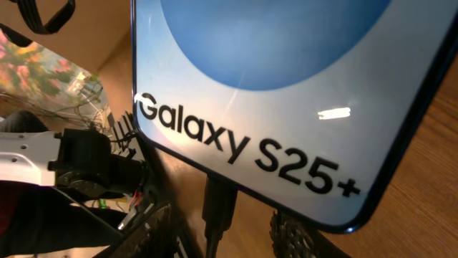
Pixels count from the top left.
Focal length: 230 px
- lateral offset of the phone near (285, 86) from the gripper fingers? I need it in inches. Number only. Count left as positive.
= -0.5
